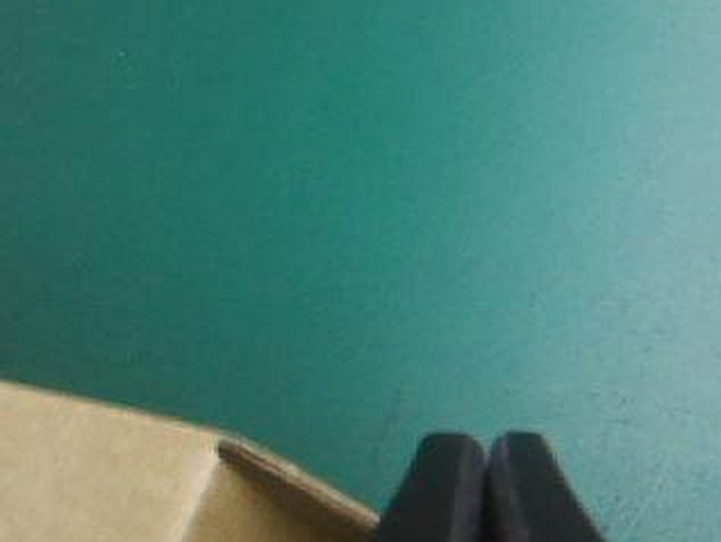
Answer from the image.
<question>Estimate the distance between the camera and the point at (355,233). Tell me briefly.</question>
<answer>The depth is 41 cm.</answer>
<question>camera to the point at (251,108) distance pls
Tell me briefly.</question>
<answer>Depth: 44 cm.</answer>
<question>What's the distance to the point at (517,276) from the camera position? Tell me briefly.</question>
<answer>38 cm, roughly.</answer>
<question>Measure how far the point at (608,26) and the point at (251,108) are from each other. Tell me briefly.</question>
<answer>Approximately 14 cm.</answer>
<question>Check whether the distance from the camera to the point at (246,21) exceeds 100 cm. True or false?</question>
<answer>false</answer>
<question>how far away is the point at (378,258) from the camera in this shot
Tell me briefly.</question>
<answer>About 40 cm from the camera.</answer>
